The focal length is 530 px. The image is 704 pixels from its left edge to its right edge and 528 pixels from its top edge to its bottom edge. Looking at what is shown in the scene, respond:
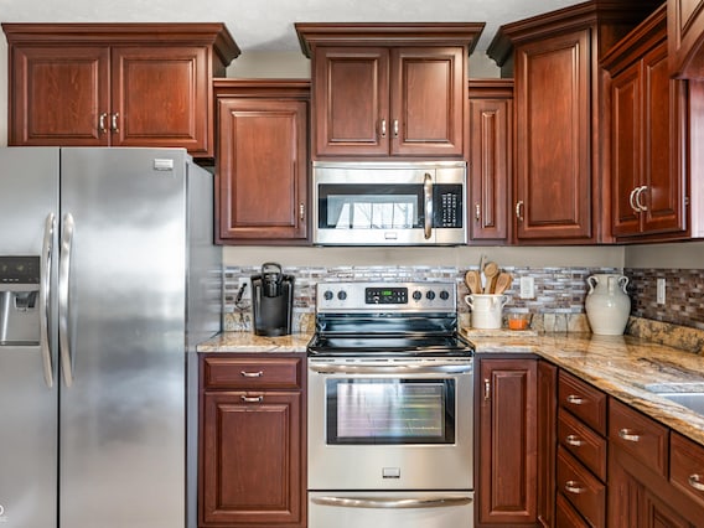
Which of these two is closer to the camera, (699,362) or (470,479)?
(699,362)

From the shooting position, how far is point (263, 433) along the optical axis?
237 centimetres

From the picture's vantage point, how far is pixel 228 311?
2.94 meters

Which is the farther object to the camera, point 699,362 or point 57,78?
point 57,78

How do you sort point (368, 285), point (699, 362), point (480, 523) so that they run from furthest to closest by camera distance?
point (368, 285) → point (480, 523) → point (699, 362)

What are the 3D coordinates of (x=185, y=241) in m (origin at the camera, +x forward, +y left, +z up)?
(2.24, 0.70, 0.10)

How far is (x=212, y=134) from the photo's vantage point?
2640 mm

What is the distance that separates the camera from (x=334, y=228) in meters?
2.61

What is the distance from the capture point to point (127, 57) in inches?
103

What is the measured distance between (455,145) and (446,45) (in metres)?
0.50

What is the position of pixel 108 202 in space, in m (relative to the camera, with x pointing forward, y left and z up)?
(2.22, 1.01, 0.26)

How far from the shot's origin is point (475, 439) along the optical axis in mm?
2357

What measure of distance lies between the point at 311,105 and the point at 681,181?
165cm

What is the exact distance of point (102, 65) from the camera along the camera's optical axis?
8.56ft

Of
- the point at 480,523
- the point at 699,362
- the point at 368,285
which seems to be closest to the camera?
the point at 699,362

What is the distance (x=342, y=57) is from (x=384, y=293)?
1.23 metres

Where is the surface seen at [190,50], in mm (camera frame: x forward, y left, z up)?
(2610, 792, 1049)

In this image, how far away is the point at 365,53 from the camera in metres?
2.59

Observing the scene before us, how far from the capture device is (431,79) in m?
2.59

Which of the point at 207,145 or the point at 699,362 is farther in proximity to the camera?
the point at 207,145

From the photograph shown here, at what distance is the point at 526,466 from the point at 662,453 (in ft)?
3.48

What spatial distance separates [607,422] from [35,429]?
86.8 inches

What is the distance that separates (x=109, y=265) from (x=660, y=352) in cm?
234
